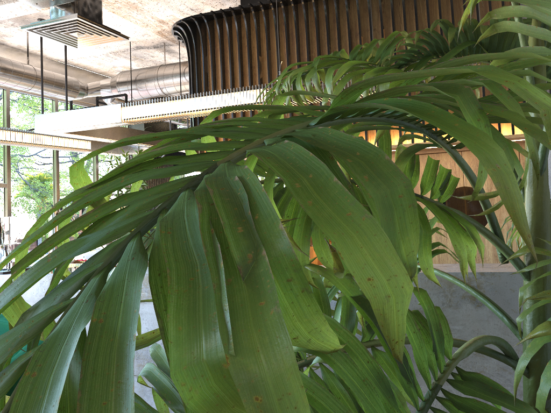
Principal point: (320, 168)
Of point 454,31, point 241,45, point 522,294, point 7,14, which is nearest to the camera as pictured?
point 522,294

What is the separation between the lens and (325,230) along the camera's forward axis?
311 mm

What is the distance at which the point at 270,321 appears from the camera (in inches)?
10.3

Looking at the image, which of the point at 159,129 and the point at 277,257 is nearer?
the point at 277,257

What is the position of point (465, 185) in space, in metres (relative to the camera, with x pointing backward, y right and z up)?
(-4.45, 1.34, -0.16)

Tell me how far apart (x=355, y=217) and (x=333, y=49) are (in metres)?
4.26

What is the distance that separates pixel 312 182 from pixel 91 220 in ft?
0.81

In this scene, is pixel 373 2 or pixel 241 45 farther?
pixel 241 45

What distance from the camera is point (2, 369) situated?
37cm

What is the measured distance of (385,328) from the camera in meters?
0.31

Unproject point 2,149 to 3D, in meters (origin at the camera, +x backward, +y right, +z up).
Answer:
(-7.82, -5.21, 0.30)

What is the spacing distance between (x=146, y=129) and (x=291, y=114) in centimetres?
718

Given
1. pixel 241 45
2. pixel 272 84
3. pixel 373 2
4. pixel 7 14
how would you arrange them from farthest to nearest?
pixel 7 14
pixel 241 45
pixel 373 2
pixel 272 84

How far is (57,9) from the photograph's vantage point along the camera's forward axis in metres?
4.12

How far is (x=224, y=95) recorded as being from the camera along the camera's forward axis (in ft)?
11.4

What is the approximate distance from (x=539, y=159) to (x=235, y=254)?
1.28 m

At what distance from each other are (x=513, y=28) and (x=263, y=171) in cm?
80

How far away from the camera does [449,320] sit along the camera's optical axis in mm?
2508

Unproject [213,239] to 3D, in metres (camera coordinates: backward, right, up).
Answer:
(-0.32, -0.07, -0.05)

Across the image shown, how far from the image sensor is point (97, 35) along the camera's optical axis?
4311mm

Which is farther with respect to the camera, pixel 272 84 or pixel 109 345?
pixel 272 84

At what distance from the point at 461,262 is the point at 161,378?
856 mm

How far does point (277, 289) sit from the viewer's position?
11.9 inches
